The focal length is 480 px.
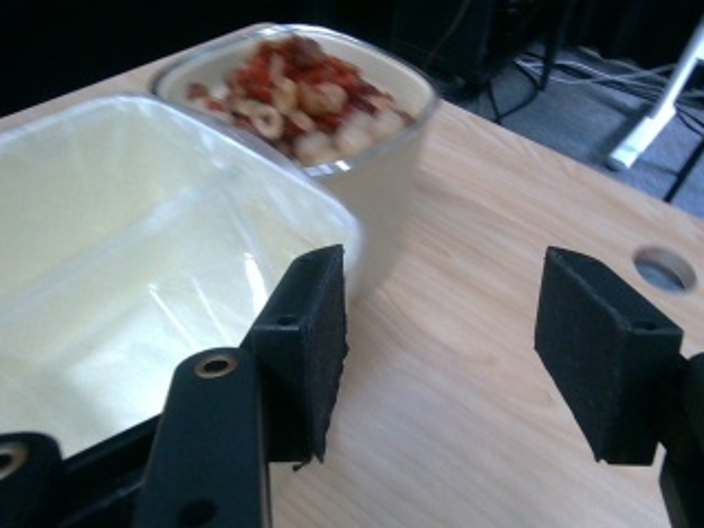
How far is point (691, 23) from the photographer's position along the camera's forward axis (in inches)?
62.92

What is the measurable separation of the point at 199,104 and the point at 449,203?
21.5 centimetres

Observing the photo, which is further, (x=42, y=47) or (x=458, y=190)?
(x=42, y=47)

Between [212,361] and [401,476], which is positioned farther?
[401,476]

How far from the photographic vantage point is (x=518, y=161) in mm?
448

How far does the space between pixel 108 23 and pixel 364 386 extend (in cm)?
134.2

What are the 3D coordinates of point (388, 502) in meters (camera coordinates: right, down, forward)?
(0.020, 0.127, 0.253)

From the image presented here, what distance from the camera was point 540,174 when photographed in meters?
0.44

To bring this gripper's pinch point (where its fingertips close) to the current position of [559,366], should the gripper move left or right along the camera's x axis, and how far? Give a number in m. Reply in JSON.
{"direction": "right", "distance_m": 0.021}

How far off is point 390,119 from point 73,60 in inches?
51.03

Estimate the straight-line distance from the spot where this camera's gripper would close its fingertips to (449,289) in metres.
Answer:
0.24

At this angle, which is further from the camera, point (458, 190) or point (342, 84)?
point (458, 190)

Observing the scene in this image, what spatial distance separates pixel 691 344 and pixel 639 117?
165.5 cm

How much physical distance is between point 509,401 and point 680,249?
0.718ft

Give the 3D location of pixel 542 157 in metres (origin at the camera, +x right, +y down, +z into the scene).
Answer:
(0.187, -0.105, 0.454)

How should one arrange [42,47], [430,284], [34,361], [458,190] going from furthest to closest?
[42,47], [458,190], [430,284], [34,361]

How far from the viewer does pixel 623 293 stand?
0.08 m

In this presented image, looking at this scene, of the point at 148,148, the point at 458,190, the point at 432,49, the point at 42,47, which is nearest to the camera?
the point at 148,148

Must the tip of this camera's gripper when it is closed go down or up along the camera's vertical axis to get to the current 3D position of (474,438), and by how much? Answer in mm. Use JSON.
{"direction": "down", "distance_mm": 96}

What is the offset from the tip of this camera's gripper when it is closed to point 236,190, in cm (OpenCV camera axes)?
(-7.1, -4.0, 11.3)

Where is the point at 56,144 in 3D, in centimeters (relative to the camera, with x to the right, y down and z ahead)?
(-13.4, -5.5, 23.0)

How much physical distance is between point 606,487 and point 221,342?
23.4 cm

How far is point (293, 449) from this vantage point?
7.6 cm

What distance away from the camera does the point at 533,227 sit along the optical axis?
389mm

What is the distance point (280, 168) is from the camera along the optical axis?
201 mm

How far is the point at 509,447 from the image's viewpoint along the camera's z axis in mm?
270

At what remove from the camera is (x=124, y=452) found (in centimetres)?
6.5
